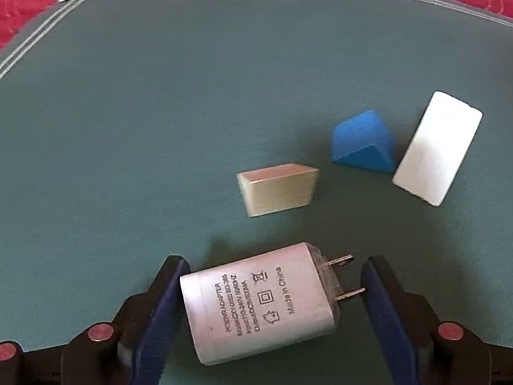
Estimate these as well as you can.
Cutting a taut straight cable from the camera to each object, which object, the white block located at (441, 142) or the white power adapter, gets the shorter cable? the white power adapter
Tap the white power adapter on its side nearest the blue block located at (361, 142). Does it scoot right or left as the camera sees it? left
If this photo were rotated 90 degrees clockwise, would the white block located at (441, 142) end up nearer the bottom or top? bottom
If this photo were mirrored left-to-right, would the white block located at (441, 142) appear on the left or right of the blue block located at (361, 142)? left
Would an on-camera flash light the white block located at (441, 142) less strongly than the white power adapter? yes
